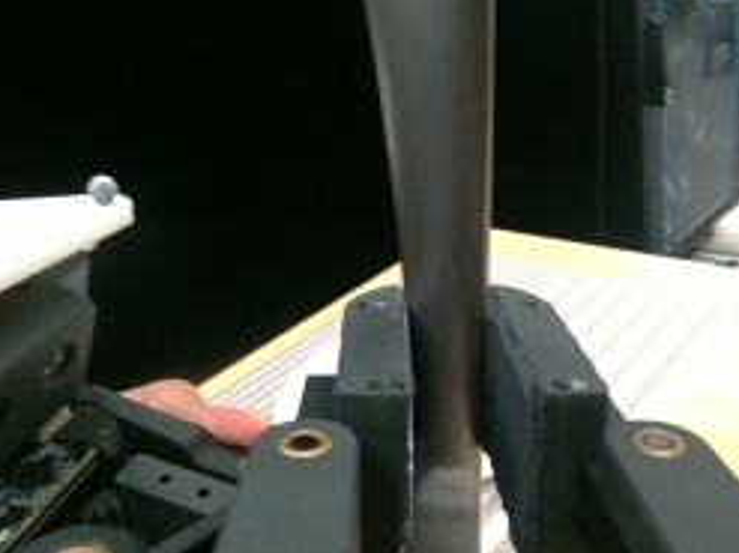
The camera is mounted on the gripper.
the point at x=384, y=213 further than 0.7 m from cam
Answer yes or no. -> yes
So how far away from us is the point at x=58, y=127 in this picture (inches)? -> 40.1 in from the camera.
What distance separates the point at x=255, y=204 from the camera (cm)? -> 128.5 cm from the camera.
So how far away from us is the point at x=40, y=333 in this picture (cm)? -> About 13.5 cm.
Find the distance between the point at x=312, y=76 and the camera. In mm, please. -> The depth is 1329 mm.
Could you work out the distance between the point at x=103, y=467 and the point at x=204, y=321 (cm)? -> Somewhere around 111.7 cm.
